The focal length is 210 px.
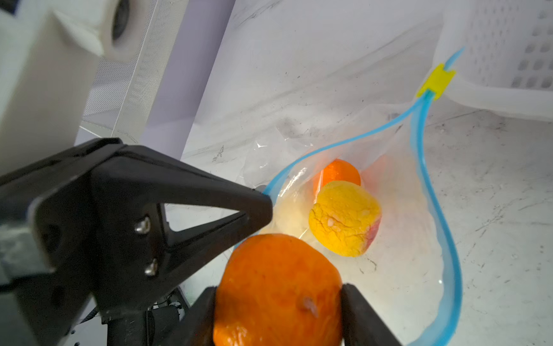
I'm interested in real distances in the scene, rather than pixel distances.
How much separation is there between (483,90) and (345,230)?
12.9 cm

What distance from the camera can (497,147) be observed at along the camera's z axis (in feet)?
0.68

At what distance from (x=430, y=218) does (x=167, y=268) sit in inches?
9.84

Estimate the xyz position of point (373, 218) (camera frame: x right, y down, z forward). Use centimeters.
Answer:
(8.3, 3.6, 18.3)

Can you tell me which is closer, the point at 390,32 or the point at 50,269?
the point at 50,269

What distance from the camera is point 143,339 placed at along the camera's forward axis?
0.35 metres

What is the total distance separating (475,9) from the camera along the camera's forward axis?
0.512ft

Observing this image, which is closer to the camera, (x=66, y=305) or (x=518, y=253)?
(x=66, y=305)

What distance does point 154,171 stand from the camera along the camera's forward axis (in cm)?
9.5

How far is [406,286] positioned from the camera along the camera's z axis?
9.01 inches

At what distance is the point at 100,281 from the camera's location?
0.09 m

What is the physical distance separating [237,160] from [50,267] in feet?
1.29

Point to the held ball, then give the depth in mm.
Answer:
(277,303), 77 mm

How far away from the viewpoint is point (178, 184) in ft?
0.31

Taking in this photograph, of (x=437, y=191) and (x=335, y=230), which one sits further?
(x=437, y=191)

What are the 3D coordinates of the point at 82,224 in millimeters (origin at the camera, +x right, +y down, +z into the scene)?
(-69, 17, 77)

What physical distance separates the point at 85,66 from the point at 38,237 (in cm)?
6.7

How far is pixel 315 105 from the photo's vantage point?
0.35 metres
